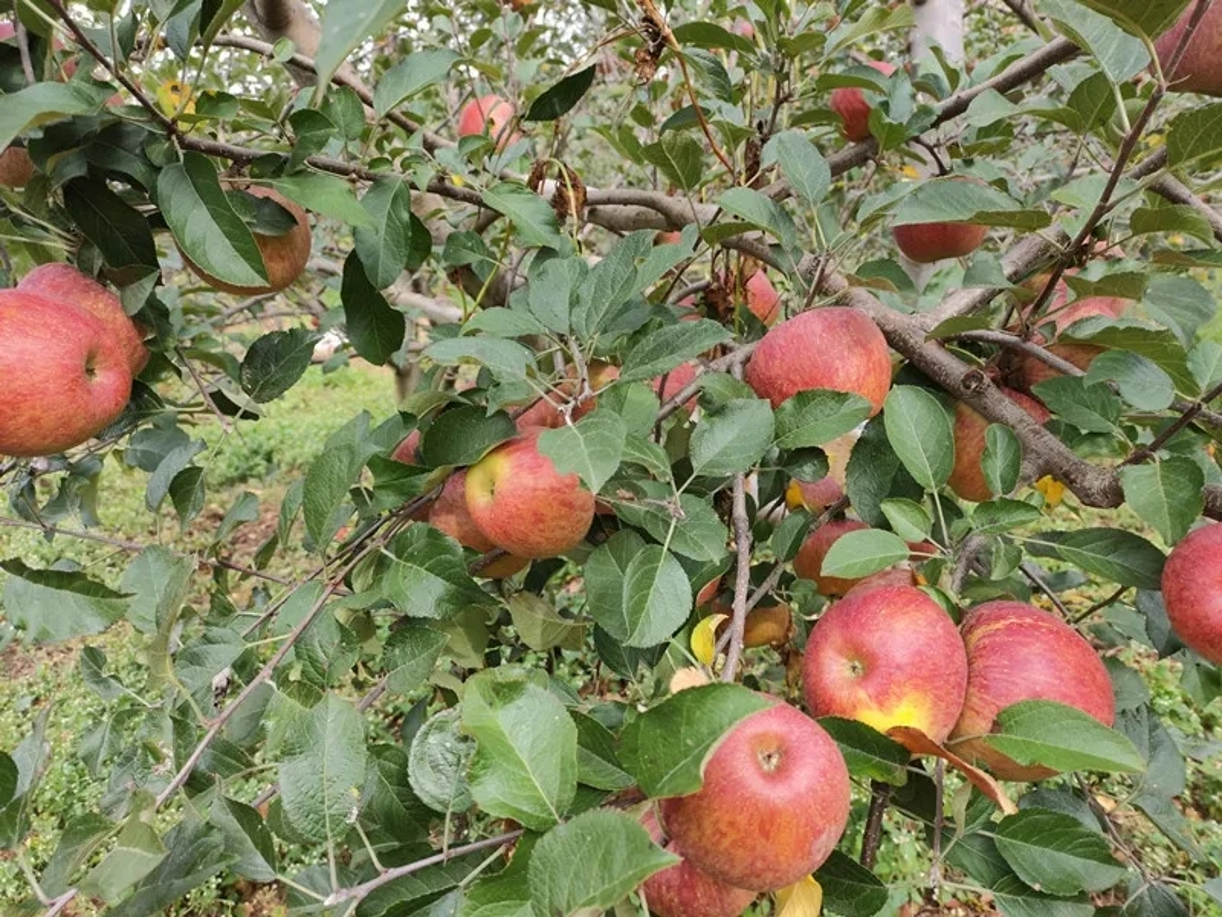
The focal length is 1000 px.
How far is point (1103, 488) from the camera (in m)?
0.584
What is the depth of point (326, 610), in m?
0.586
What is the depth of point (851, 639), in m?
0.530
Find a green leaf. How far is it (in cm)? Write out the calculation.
Location: (520, 749)
Opposite edges: (494, 670), (546, 829)
Span in the image = sqrt((546 - 494)**2 + (829 - 670)**2) = 167 px
True span ~ 7.1 cm
Distance = focal length * true span / span in the image = 1000 * 7.1 / 167 = 42.5 cm
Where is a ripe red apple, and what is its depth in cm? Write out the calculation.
Location: (764, 803)
Opposite edges: (704, 870), (827, 734)
Span in the image = sqrt((827 - 704)**2 + (870 - 734)**2) = 183 px
True span ~ 7.9 cm
Distance = focal length * true span / span in the image = 1000 * 7.9 / 183 = 43.2 cm
